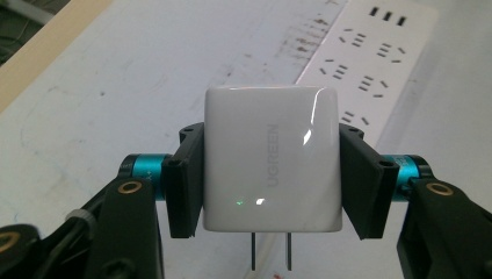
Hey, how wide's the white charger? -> 49 millimeters.
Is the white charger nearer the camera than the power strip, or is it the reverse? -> The white charger.
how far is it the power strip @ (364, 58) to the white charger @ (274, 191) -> 202 millimeters.
